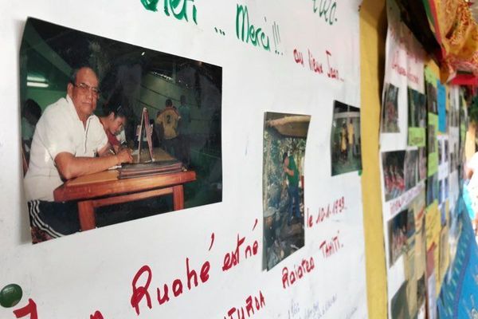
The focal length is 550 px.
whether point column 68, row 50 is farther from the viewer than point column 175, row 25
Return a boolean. false
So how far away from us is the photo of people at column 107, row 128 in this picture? ~13.6 inches
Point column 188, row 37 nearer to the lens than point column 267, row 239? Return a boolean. true
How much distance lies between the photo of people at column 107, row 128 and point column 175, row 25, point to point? ~3.9 inches
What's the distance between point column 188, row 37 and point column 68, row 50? ~4.2 inches
